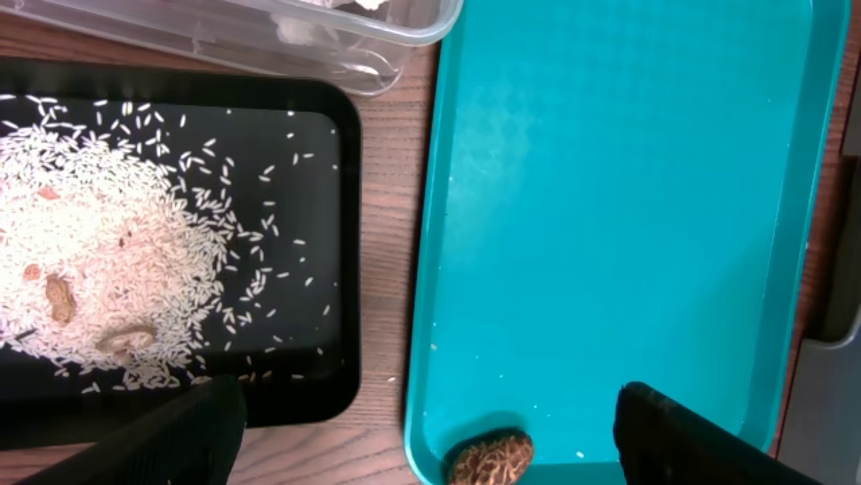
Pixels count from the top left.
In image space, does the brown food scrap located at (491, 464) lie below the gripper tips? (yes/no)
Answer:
Yes.
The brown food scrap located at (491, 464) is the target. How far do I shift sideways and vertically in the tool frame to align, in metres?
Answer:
Go 0.039 metres right and 0.179 metres down.
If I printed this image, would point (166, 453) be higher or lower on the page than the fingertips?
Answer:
Point (166, 453) is lower in the image.
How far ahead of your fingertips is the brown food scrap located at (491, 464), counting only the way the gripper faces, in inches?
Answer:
About 4.7 inches along the axis.
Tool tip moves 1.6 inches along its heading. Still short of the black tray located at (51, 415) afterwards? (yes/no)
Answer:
Yes.
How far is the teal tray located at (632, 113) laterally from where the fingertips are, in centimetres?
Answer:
14.2 centimetres right or so.
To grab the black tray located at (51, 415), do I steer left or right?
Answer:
Looks like left.
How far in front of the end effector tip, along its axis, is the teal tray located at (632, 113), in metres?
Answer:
About 0.246 metres, forward only.
